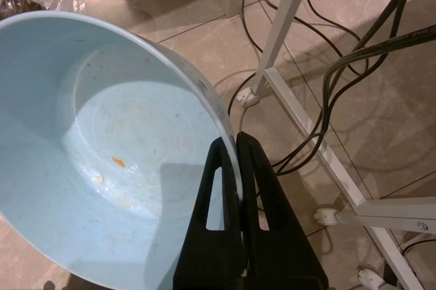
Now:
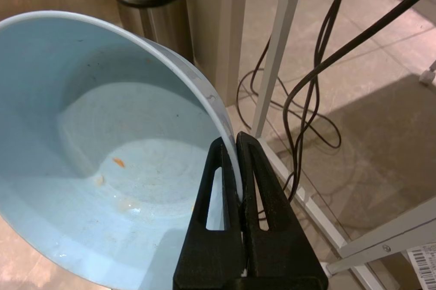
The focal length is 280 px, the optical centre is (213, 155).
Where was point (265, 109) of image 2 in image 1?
[283, 31]
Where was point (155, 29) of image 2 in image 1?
out of view
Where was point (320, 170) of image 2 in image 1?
[338, 102]
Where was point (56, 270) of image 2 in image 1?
hidden
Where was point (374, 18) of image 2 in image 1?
out of view
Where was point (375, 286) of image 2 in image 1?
[388, 244]
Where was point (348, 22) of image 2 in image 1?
out of view
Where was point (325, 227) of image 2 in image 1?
[341, 179]
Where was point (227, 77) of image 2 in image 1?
out of view
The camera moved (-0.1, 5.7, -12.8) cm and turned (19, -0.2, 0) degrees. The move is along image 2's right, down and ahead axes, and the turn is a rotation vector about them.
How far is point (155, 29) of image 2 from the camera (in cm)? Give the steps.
Same point in image 1: out of view, so can't triangulate
Estimated depth: about 80.4 cm
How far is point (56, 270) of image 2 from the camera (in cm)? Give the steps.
Same point in image 1: hidden, so can't triangulate
Estimated depth: about 69.8 cm
